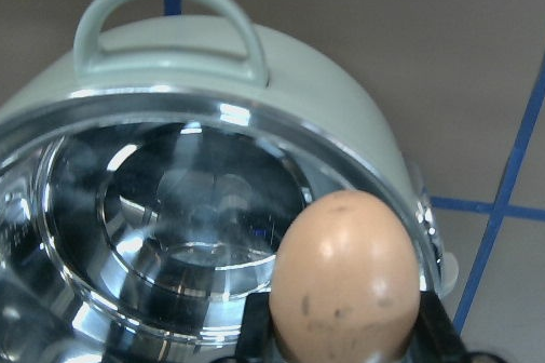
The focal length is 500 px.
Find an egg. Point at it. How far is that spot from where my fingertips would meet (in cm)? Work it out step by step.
Where the fingertips would meet: pixel (339, 321), depth ≈ 16.0 cm
Egg: pixel (344, 296), depth ≈ 13.1 cm
Ahead = object depth - fingertip depth = 13.1 - 16.0 = -2.9 cm
Right of the fingertips ≈ -0.1 cm
Down from the fingertips ≈ -1.7 cm
Total distance = sqrt(ahead^2 + right^2 + down^2) = sqrt((-2.9)^2 + (-0.1)^2 + (-1.7)^2) = 3.4 cm
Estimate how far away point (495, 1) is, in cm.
28.6
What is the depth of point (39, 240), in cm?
27.4
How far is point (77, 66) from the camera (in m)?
0.19
